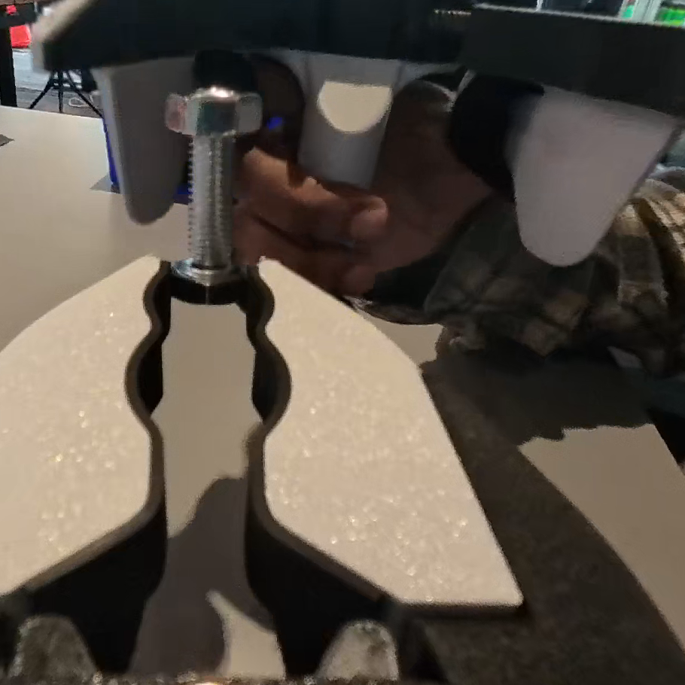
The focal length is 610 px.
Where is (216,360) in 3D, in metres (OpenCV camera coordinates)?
(-0.078, 0.010, 0.349)

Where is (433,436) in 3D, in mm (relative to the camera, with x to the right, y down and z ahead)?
(11, 13, 89)

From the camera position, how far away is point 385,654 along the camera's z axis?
6.2 centimetres

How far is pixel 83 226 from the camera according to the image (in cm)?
46.9

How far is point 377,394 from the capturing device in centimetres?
9.4

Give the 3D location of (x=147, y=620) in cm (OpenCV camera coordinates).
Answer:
(-7.2, 9.8, 21.0)

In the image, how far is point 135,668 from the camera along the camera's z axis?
0.20m

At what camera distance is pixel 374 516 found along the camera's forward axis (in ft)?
0.25

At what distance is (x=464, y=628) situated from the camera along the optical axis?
6.7 centimetres

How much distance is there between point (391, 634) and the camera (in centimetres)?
6.6

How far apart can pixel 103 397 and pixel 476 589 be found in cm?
5.3

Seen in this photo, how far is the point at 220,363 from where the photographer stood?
346 millimetres

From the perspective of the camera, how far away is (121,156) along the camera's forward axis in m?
0.14
